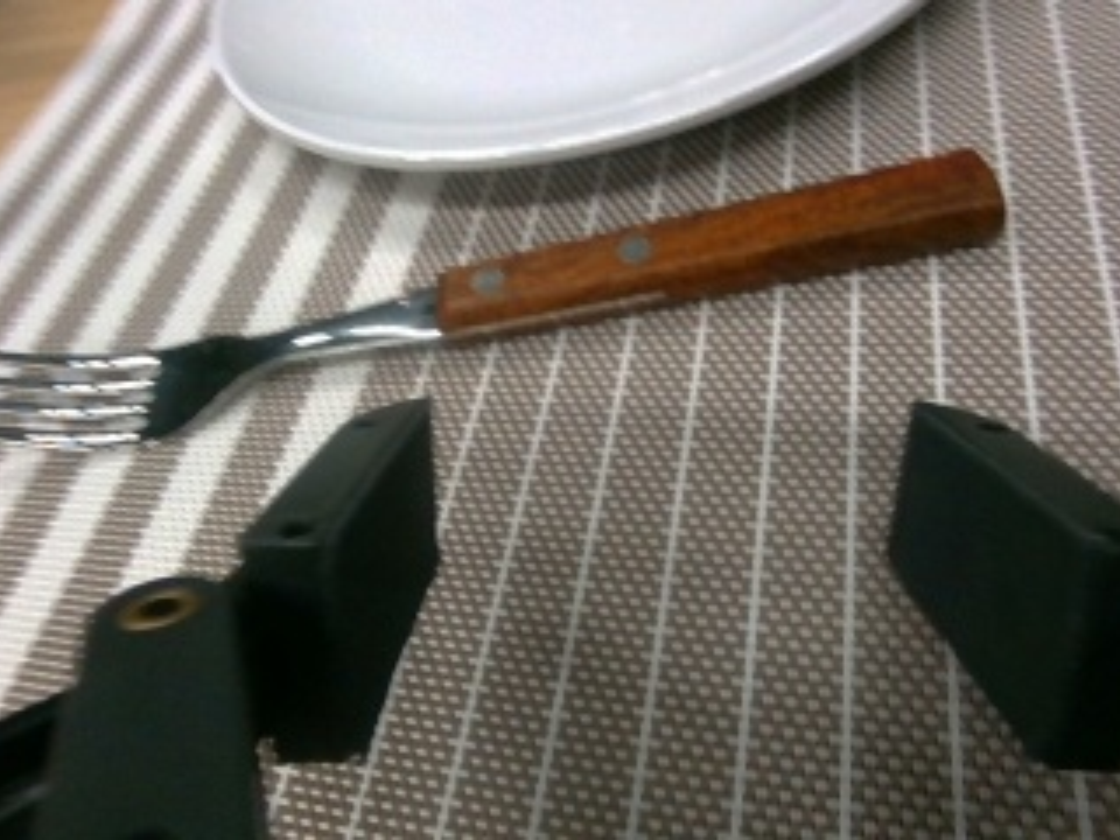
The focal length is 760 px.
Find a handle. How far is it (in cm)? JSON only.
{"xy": [883, 218], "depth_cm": 12.5}
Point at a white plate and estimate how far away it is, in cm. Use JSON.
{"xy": [397, 82], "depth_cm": 18.7}
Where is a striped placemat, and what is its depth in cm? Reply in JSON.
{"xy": [680, 677], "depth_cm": 10.4}
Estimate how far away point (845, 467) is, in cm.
11.4
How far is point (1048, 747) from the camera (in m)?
0.067
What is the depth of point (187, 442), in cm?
14.8
